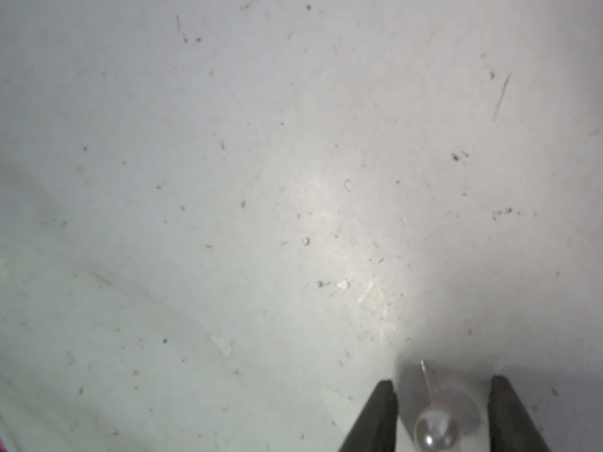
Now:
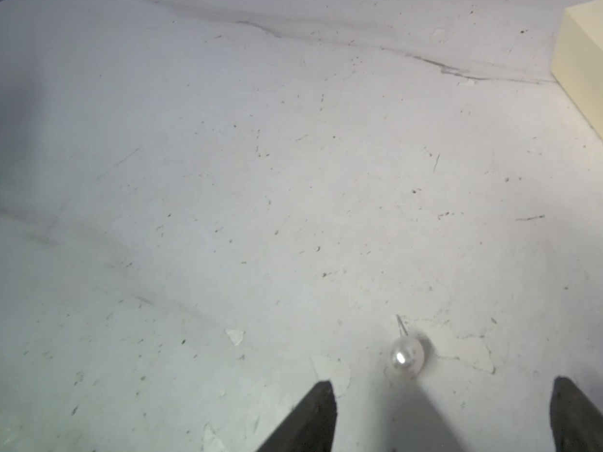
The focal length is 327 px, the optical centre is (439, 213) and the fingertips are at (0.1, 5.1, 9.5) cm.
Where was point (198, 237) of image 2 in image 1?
[137, 193]
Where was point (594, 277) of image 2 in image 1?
out of view
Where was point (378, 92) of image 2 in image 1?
out of view
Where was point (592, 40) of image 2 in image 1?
out of view
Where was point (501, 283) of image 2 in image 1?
[577, 342]
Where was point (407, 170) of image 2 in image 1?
[445, 108]
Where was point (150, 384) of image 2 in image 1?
[145, 380]
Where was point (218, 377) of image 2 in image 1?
[215, 388]
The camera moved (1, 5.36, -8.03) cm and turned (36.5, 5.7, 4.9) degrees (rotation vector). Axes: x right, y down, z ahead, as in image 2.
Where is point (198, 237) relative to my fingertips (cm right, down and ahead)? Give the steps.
Same point in image 1: (137, 193)
Lens distortion: small
Without the rotation = (137, 193) rotated by (-36.5, -5.7, -4.9) degrees = (-7, 480)
Parallax in y = 480 - 237 = 243 px
Pixels from centre = 480 - 213 = 267 px
Depth = (focal length · move down - pixels from centre · move ahead) / parallax = (327 · 5.36 - 267 · (-8.03)) / 243 = (1752.72 - (-2144.01)) / 243 = 3896.73 / 243 = 16.0 cm
Right of the camera = (x - centre x) · depth / focal length = (198 - 439) · 16.0 / 327 = -11.8 cm
Down from the camera = (y - centre y) · depth / focal length = (237 - 213) · 16.0 / 327 = 1.2 cm
From the fingertips = (right, down, depth) - fingertips = (-11.8, 1.2, 16.0) - (0.1, 5.1, 9.5) = (-11.9, -3.9, 6.5) cm
Is that point where the fingertips would close? no
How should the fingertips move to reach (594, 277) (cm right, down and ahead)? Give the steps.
Same point in image 1: out of view, so can't triangulate
Depth ≈ 13.8 cm
Right of the camera ≈ 6.6 cm
Down from the camera ≈ 2.5 cm
From the fingertips = (right, down, depth) - fingertips = (6.6, 2.5, 13.8) - (0.1, 5.1, 9.5) = (6.5, -2.6, 4.3) cm
Is that point where the fingertips would close? no
